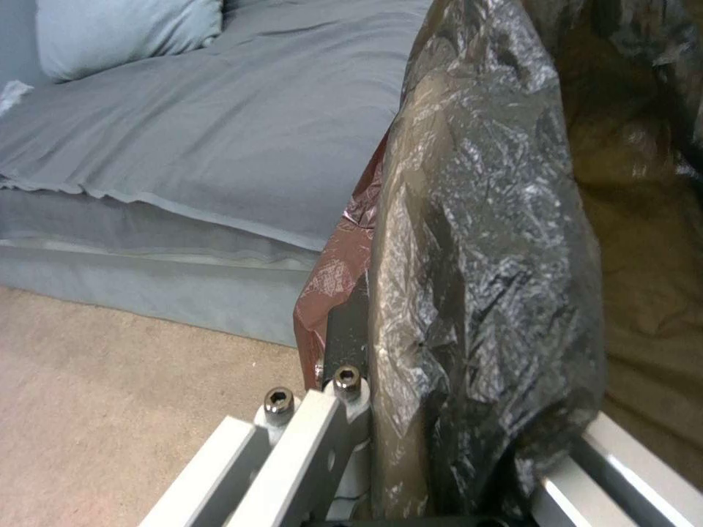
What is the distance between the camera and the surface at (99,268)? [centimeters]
About 73.9 cm.

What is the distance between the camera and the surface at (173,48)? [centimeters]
About 86.3 cm.

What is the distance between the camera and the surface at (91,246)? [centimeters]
About 62.0 cm.

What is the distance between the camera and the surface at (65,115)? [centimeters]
About 77.1 cm.

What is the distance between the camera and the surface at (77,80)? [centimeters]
About 95.4 cm.

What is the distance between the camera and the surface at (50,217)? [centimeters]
About 61.5 cm.

